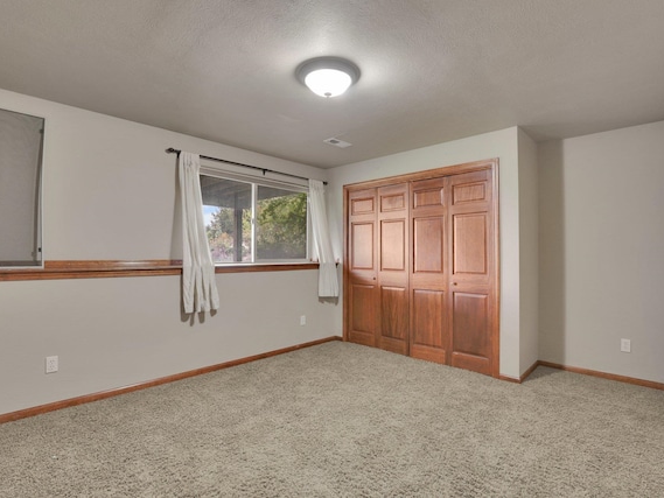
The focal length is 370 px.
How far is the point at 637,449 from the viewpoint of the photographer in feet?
7.37

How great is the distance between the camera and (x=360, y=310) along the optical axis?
15.9ft

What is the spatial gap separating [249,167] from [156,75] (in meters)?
1.79

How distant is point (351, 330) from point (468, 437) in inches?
103

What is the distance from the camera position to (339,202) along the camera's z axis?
506 cm

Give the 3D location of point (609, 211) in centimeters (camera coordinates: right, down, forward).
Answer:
(264, -35, 353)

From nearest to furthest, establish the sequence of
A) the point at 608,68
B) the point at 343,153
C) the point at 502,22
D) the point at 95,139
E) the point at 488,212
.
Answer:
the point at 502,22, the point at 608,68, the point at 95,139, the point at 488,212, the point at 343,153

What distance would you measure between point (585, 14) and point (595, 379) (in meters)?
3.17

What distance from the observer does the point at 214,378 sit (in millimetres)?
3527

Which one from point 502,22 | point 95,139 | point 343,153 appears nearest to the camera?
point 502,22

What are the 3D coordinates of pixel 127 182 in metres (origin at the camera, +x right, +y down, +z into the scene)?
(-1.82, -0.59, 3.30)

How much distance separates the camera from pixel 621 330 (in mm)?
3477

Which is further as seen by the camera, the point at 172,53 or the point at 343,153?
the point at 343,153

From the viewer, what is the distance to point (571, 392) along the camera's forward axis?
3.16 metres

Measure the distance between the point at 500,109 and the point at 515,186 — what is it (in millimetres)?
781

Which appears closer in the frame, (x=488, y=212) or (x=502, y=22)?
(x=502, y=22)

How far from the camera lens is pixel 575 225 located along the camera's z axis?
3723 millimetres

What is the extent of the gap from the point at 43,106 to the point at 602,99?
4.26 metres

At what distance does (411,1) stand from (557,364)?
3.70m

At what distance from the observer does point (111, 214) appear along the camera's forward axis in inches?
126

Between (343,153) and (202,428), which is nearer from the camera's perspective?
(202,428)

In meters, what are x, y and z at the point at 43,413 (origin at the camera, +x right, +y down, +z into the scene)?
(-2.11, 1.21, 2.72)

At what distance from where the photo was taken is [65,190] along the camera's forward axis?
9.66 ft
